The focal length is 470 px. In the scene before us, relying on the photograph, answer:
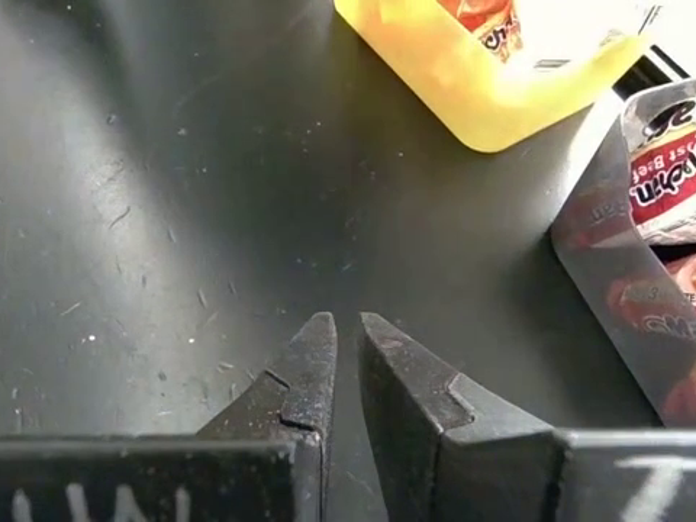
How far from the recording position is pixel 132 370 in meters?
0.207

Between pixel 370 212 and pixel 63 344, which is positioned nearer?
pixel 63 344

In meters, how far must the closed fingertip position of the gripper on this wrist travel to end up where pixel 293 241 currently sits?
0.142

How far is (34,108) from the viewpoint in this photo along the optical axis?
0.899 ft

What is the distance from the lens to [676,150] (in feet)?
0.625

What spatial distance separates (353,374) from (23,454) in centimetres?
18.9

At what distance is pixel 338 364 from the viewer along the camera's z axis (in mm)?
218

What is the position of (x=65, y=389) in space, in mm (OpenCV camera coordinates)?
(-125, 57, 200)

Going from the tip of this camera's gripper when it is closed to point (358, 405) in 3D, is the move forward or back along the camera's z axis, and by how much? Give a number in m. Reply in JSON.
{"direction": "forward", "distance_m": 0.101}

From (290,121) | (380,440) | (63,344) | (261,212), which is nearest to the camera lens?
(380,440)

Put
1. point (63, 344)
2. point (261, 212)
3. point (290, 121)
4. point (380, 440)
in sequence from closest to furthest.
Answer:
point (380, 440) → point (63, 344) → point (261, 212) → point (290, 121)

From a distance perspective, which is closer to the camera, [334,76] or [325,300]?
[325,300]

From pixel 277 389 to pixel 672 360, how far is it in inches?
7.69

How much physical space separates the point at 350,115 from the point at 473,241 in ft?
0.352

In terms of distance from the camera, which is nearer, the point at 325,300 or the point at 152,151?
the point at 325,300

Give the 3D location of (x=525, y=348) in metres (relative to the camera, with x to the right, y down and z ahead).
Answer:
(0.083, 0.041, 0.230)

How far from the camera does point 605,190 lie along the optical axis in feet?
0.692

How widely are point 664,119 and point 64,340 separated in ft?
0.909

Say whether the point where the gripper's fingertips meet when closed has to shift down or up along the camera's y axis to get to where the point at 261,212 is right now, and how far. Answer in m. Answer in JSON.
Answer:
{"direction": "up", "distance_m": 0.044}

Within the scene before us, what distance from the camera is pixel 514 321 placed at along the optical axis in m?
0.236

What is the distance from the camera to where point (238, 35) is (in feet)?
1.042

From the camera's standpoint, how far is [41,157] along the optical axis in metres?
0.257

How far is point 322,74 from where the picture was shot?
30.6 cm

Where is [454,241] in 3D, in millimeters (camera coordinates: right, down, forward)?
(55, -10, 255)

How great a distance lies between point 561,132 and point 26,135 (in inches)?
12.66

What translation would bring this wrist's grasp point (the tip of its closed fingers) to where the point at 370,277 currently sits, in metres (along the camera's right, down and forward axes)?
(0.009, -0.010, 0.130)

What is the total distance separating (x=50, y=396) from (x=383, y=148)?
0.701ft
